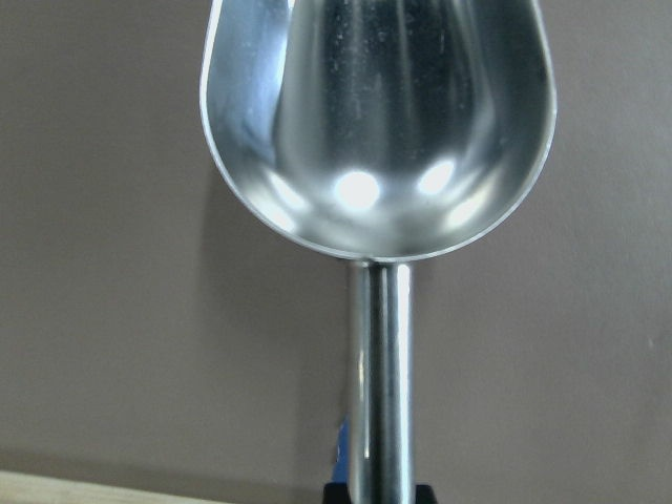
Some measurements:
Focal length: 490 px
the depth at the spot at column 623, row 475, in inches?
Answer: That's 8 inches.
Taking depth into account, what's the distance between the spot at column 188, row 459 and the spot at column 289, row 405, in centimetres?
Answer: They're about 5 centimetres apart.
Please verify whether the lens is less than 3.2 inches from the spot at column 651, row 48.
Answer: no
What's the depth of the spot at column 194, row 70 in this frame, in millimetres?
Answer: About 202 millimetres.
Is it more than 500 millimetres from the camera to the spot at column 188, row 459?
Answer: no
